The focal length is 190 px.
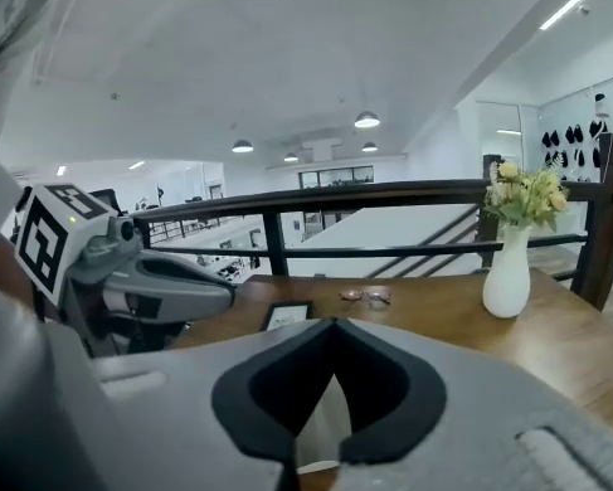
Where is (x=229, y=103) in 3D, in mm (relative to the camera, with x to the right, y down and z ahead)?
(-1689, -2854, 3248)

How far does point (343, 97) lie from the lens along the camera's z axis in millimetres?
3263

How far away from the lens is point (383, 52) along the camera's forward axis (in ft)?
6.600

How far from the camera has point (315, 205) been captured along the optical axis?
0.615 meters

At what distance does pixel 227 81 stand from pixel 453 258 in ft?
14.545

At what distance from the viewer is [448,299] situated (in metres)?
0.377

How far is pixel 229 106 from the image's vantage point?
3.330m

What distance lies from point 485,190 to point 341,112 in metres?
4.495

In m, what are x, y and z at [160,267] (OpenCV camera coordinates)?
(-0.142, 0.023, 0.166)

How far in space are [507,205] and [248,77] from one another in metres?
3.988

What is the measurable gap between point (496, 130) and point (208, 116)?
565.7 cm

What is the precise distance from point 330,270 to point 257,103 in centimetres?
369.9

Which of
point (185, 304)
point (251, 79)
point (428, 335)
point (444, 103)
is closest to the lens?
point (185, 304)

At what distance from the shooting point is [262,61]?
225.6cm

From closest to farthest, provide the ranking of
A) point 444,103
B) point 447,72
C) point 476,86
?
point 476,86 → point 447,72 → point 444,103

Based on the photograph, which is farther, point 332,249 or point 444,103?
point 444,103

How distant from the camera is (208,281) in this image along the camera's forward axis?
0.544ft

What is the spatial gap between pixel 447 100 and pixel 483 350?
3152 millimetres

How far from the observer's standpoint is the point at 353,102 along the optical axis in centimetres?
340.2

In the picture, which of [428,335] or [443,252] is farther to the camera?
[443,252]

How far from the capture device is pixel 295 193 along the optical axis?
0.623 m

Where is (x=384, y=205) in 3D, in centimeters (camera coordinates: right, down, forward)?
(24.3, -12.3, 55.0)
